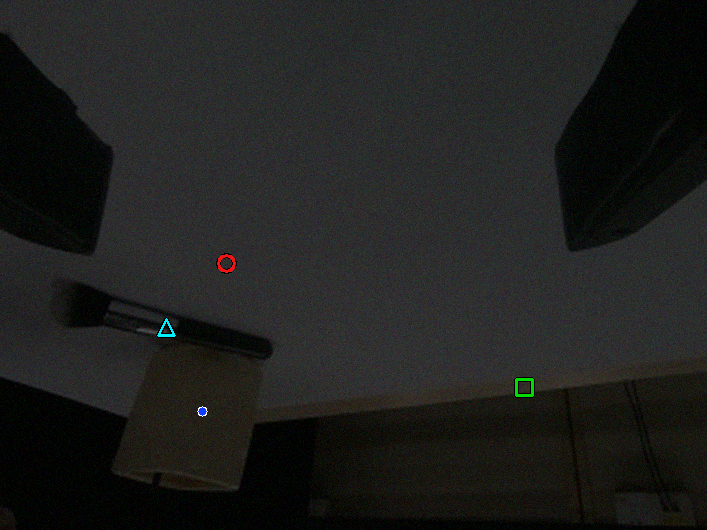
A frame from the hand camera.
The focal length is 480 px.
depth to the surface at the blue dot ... 15.1 inches
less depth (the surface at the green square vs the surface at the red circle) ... the surface at the red circle
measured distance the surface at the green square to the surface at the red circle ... 13.7 inches
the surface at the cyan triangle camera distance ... 14.9 inches
